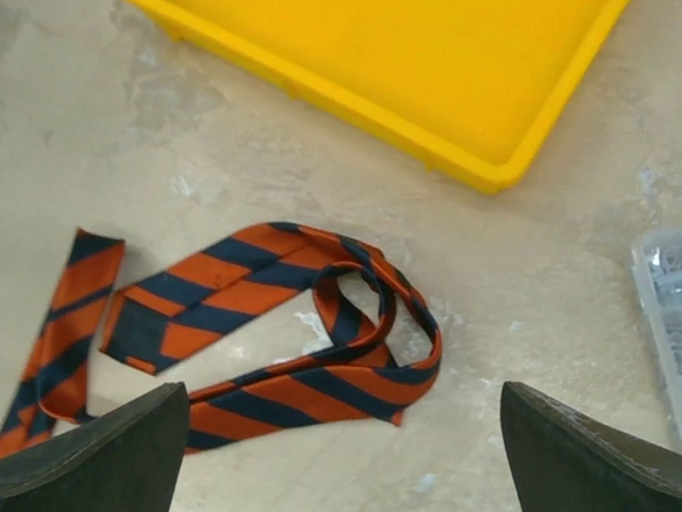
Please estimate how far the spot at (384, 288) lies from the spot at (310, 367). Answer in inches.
It comes to 2.9 in.

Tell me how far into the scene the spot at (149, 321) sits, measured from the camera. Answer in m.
Depth: 0.425 m.

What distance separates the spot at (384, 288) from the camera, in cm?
The spot at (384, 288) sits about 39.1 cm away.

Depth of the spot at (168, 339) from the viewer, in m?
It's about 0.421 m away.

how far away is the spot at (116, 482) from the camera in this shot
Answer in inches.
It's 3.9 in away.

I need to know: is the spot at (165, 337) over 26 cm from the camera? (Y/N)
Y

